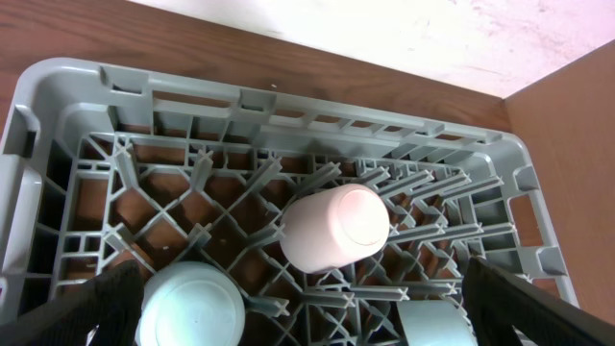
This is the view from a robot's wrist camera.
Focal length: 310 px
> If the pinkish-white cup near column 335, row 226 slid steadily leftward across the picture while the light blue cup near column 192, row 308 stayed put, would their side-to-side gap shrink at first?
yes
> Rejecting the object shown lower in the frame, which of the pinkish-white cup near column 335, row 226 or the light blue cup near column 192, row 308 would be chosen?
the pinkish-white cup
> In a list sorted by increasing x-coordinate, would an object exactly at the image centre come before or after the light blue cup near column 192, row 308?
after
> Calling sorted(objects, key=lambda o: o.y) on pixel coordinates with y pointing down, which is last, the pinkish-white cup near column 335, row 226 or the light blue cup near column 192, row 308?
the light blue cup
